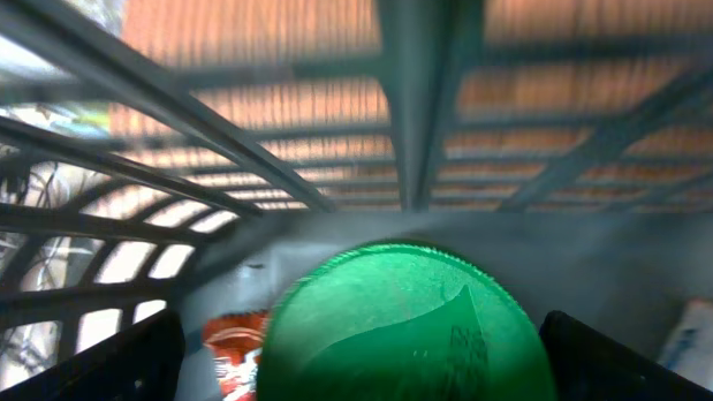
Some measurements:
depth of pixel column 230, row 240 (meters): 0.16
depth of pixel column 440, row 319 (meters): 0.07
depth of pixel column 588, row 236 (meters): 0.15
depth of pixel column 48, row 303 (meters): 0.11
